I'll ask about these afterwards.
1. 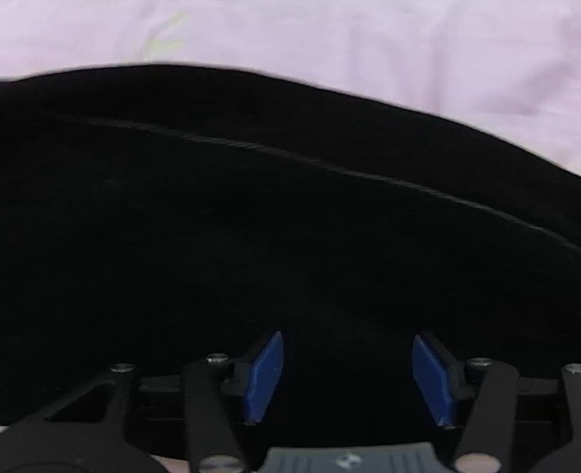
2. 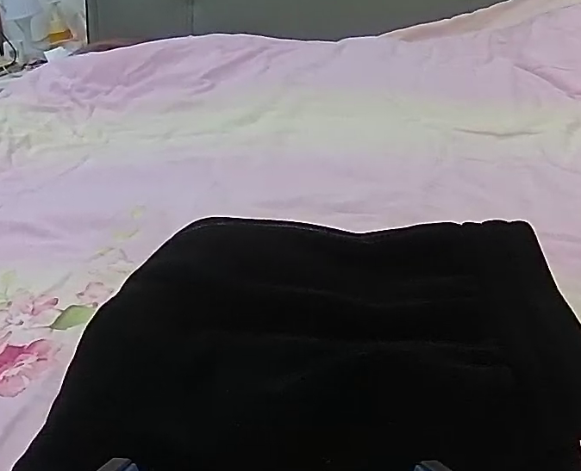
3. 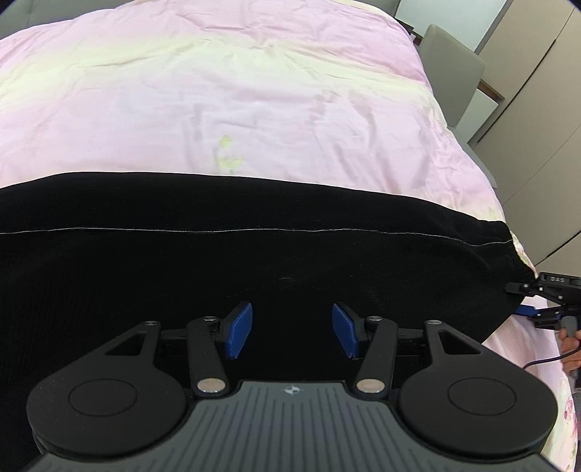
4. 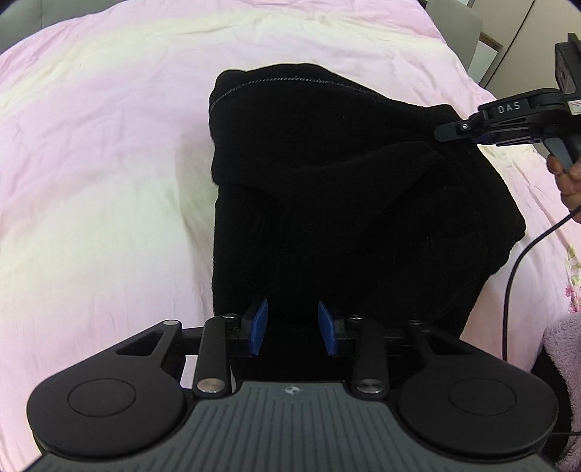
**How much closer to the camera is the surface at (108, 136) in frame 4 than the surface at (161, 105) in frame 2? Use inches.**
29.0

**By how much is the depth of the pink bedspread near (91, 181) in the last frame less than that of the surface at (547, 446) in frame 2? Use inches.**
3.8

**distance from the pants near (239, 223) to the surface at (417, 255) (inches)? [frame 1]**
3.8

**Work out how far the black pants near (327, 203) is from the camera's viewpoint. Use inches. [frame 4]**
6.7

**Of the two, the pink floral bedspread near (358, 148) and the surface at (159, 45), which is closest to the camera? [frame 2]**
pink floral bedspread near (358, 148)

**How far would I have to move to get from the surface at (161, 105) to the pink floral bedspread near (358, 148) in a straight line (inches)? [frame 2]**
13.9

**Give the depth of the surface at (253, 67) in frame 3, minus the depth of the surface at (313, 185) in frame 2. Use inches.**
-11.8

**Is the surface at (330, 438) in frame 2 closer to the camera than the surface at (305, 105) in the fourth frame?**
No

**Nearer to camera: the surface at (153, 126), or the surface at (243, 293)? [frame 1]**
surface at (243, 293)

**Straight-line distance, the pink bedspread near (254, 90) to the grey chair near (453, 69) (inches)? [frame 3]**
38.6

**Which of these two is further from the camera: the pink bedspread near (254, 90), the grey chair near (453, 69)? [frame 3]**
grey chair

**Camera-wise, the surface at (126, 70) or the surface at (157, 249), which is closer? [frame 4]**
surface at (157, 249)

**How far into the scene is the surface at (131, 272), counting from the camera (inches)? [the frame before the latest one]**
7.3

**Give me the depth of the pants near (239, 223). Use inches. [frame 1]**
9.4

